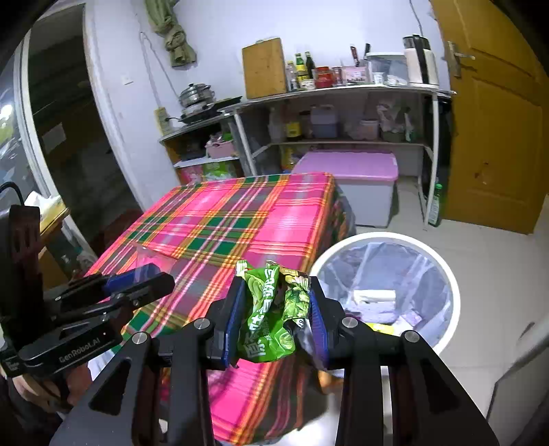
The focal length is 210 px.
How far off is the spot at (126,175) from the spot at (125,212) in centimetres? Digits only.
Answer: 139.9
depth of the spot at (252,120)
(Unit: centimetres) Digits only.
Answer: 117.4
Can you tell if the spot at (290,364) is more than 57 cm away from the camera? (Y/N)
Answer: N
